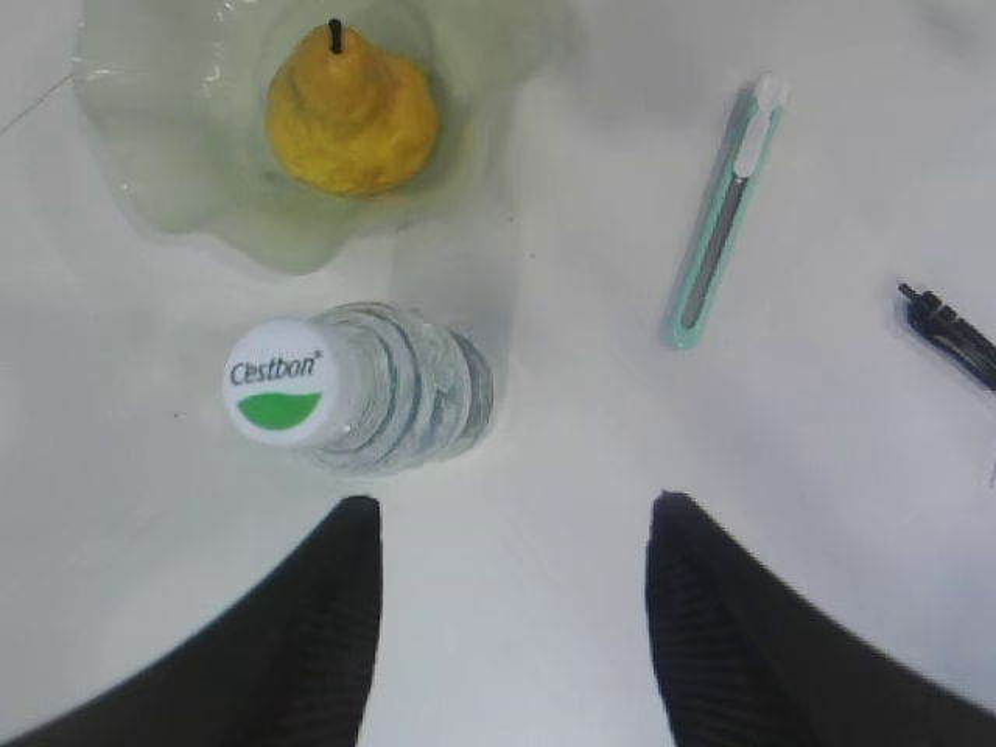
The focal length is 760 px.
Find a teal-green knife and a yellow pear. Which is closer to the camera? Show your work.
Teal-green knife: at (738, 182), depth ≈ 34.2 cm
Yellow pear: at (350, 112), depth ≈ 30.8 cm
Compare the depths: 30.8 < 34.2
Answer: yellow pear
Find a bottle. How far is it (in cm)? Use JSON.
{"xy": [364, 388], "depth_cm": 20.4}
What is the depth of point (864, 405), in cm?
33.3
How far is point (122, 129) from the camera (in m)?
0.35
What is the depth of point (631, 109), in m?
0.36
